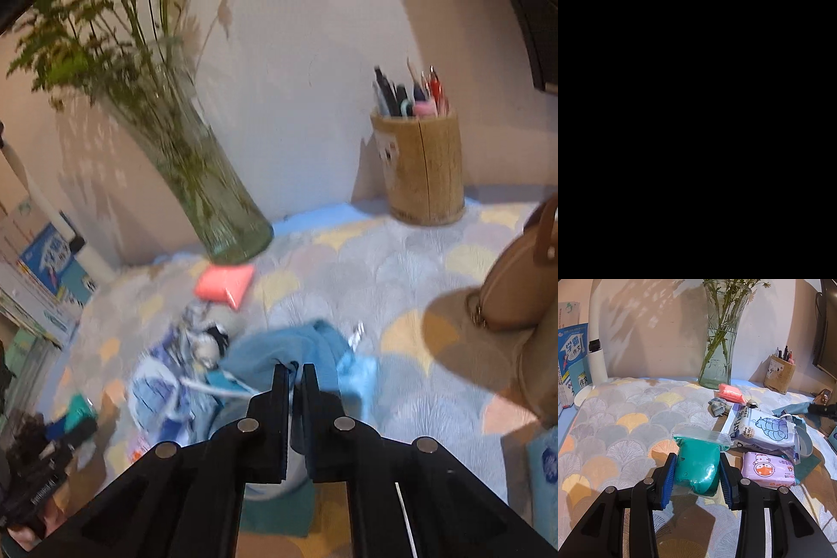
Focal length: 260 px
nearest pick (the point at 415,248, the point at 225,438) = The point at 225,438
the wooden pen holder at 422,167 observed depth = 0.20 m
the point at 438,185 → the point at 328,272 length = 0.14 m
nearest pick (the point at 360,511, the point at 438,185) = The point at 360,511
depth excess of the point at 442,219 over the point at 228,376 = 0.06 m
Euclidean the wooden pen holder at 422,167–the point at 225,438 = 0.25 m
the point at 328,272 distance to camera = 0.25 m
